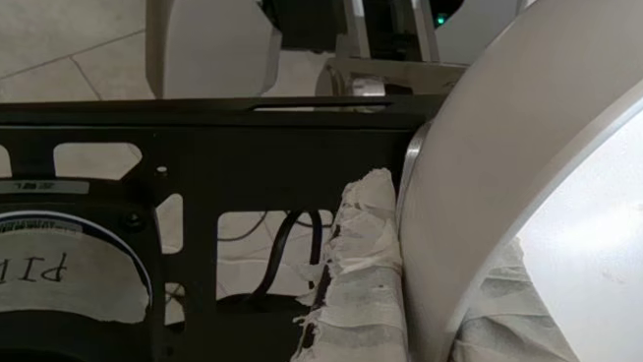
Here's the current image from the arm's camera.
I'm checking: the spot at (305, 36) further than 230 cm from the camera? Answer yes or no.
No
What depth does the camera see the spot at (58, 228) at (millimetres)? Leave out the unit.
255
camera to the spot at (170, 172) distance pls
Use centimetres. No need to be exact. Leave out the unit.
28
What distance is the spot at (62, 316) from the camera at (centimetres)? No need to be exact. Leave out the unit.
21
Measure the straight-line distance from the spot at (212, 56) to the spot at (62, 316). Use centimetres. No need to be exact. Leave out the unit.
77
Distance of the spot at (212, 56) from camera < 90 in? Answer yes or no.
Yes
